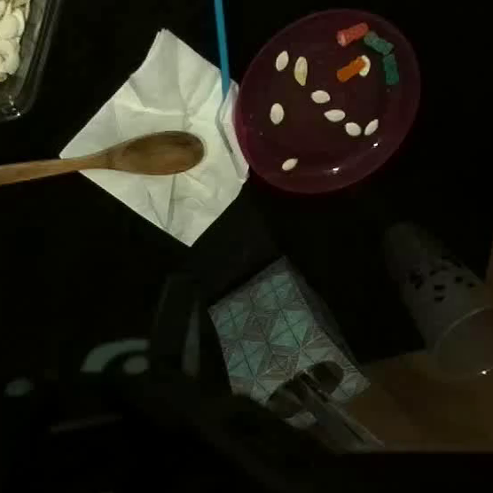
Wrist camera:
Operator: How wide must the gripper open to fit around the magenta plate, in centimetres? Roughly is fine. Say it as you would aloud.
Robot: Nineteen centimetres.
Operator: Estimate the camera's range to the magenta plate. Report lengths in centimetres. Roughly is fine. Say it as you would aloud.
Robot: Sixty-seven centimetres.
